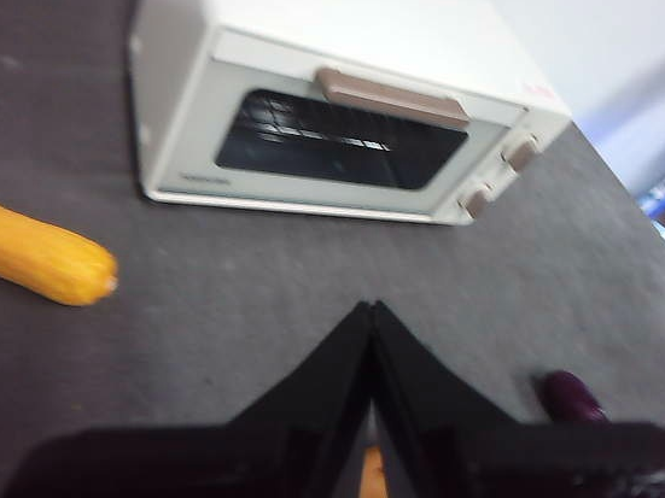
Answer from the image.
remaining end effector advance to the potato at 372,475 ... 19 centimetres
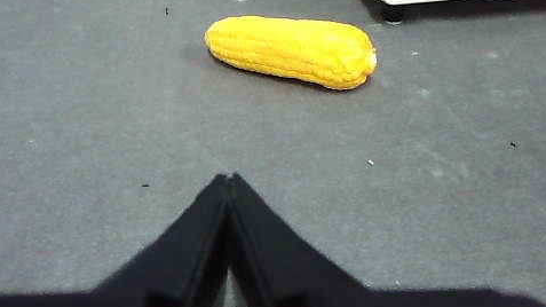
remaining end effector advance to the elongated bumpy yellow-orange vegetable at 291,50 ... 24 centimetres
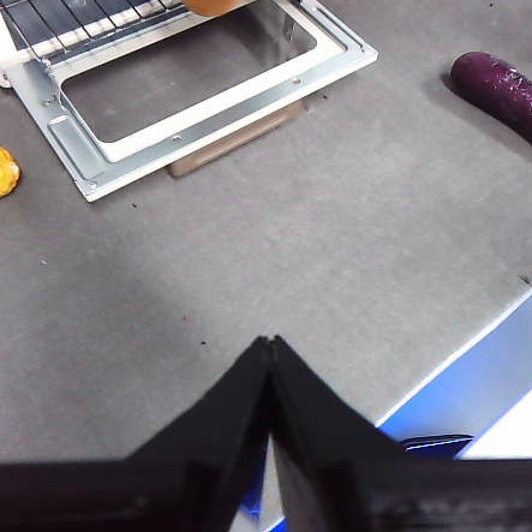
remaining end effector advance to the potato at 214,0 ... 34 centimetres
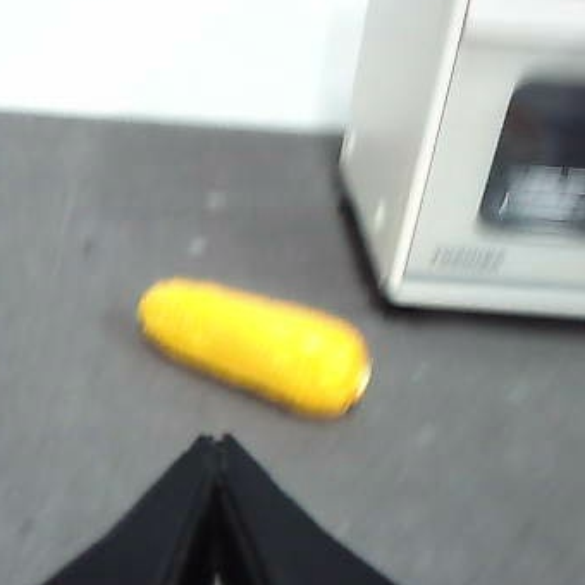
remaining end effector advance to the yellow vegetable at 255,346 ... 25 centimetres
